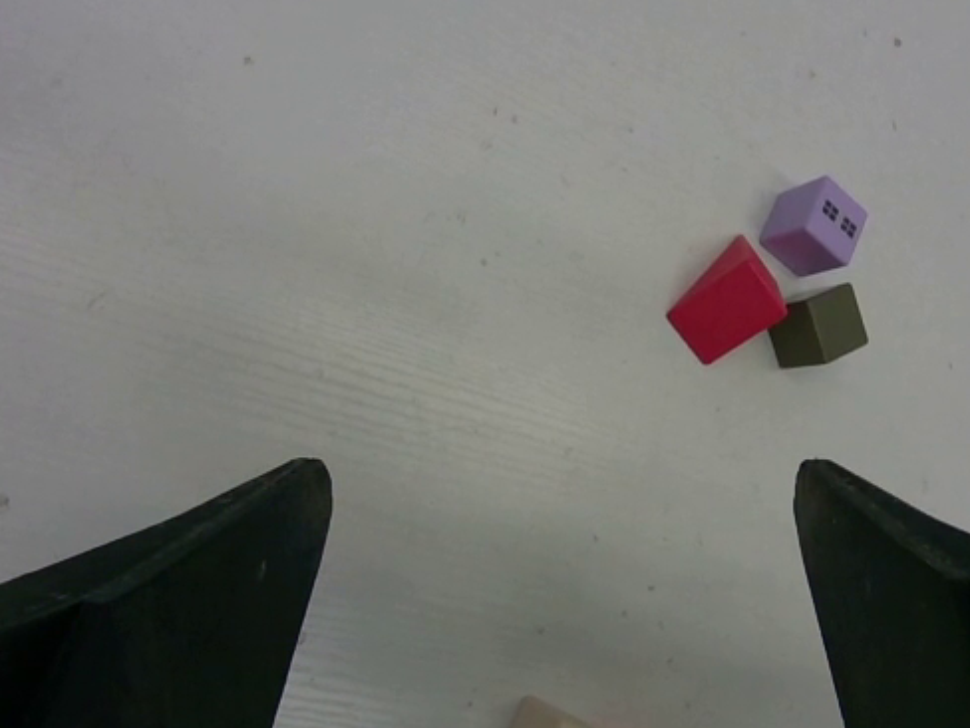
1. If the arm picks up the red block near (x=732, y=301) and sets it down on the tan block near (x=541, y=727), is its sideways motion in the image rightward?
no
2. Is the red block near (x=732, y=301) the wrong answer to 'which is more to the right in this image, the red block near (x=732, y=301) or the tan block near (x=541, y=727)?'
no
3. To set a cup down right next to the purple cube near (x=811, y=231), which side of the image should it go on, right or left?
right
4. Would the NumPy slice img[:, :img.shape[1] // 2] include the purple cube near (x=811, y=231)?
no
